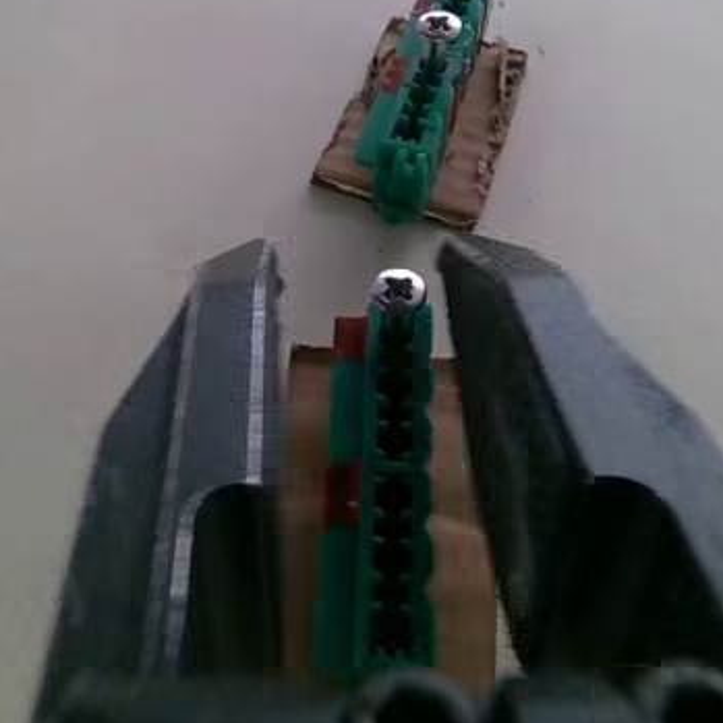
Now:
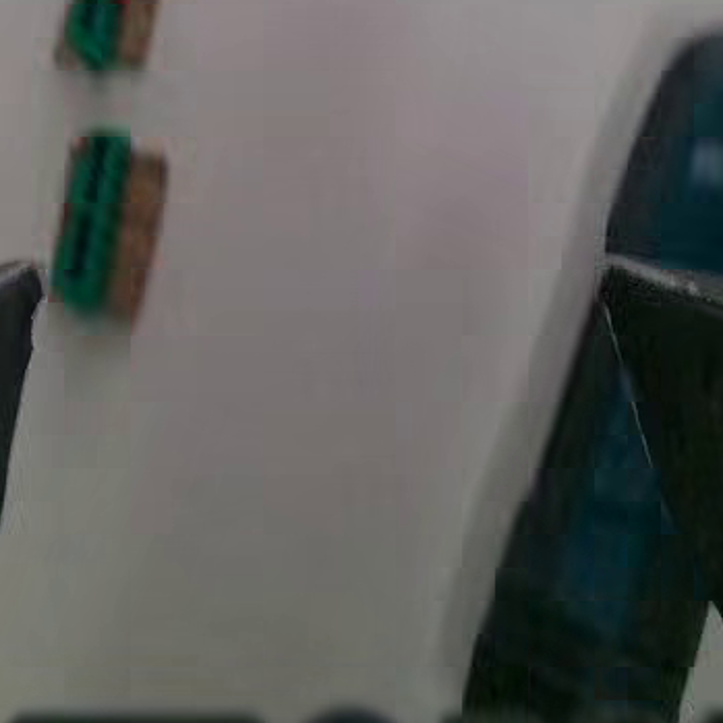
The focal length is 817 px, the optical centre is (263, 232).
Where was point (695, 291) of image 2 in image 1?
on the gripper
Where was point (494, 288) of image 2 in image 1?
out of view
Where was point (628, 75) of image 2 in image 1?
out of view
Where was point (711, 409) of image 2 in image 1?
on the gripper
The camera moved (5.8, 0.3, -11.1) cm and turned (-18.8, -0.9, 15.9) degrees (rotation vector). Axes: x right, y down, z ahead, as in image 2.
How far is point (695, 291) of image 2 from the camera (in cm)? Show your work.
In image 1: it moves with the camera, so can't triangulate
Depth ≈ 8.2 cm
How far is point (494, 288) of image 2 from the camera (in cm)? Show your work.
In image 1: out of view, so can't triangulate
Depth ≈ 19.4 cm
